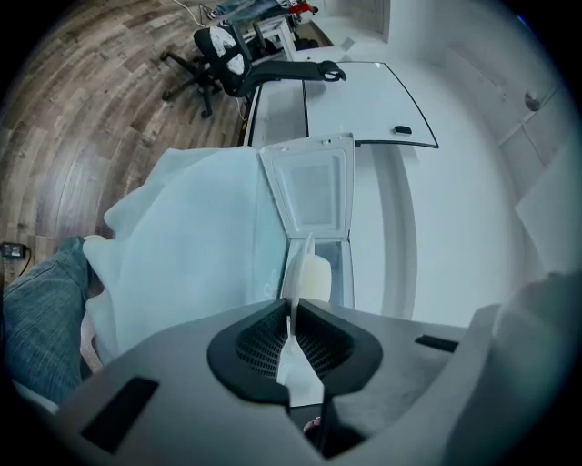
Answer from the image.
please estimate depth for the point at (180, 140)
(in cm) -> approximately 72.2 cm
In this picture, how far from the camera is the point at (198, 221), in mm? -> approximately 185 mm
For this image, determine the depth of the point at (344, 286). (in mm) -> approximately 414 mm
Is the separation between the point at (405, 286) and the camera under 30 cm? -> no
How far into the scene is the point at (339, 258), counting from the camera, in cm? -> approximately 50.4 cm
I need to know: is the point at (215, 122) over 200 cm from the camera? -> no
